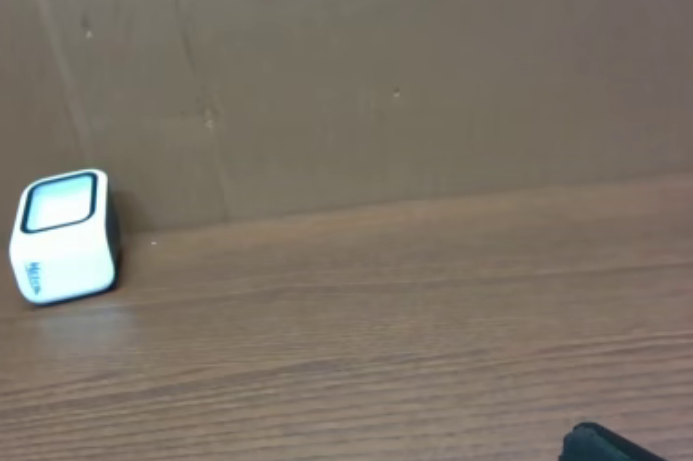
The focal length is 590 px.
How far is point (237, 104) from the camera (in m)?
0.601
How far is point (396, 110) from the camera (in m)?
0.580
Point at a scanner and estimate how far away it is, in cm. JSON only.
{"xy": [66, 237], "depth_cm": 53.7}
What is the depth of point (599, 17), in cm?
51.6
